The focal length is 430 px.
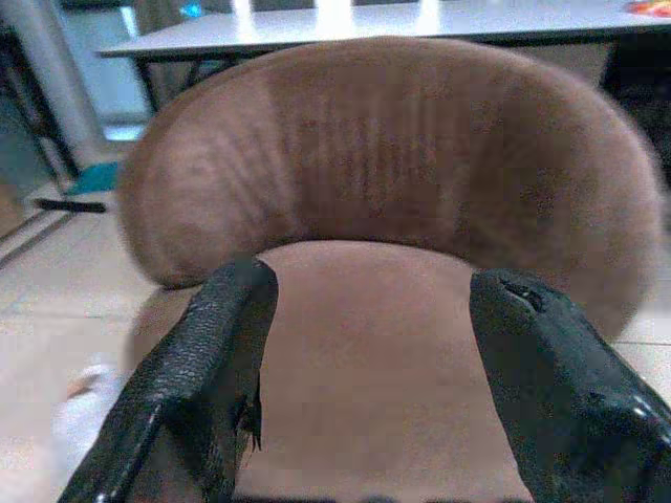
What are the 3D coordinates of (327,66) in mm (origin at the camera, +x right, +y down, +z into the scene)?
(-22, -354, 814)

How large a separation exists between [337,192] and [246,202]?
0.578 ft

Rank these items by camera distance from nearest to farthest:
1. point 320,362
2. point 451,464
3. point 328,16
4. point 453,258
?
point 451,464 < point 320,362 < point 453,258 < point 328,16

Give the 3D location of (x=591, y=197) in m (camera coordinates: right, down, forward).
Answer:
(0.343, -0.074, 0.577)

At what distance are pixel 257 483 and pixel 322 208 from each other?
509 mm

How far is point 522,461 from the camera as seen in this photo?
0.076 metres

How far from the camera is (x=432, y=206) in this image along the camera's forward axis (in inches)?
31.78

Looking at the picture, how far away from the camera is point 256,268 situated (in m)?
0.092

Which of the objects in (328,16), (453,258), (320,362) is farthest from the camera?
(328,16)

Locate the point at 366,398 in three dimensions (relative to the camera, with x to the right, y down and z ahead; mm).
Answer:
(36, 193, 560)

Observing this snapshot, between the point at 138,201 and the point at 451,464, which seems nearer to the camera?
the point at 451,464

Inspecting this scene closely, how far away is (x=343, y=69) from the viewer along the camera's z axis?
2.654 ft

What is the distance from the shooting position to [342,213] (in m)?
0.863

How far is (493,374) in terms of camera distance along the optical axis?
3.34 inches

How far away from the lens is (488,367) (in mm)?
90

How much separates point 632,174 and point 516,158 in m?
0.163

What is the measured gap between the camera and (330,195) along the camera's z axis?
84.8 cm

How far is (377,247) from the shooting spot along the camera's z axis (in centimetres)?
86.6

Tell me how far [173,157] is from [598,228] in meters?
0.669

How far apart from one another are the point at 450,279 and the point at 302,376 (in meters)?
0.333

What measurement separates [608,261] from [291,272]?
0.503 metres

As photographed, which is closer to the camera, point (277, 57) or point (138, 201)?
point (138, 201)

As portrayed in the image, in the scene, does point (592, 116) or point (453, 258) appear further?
point (453, 258)
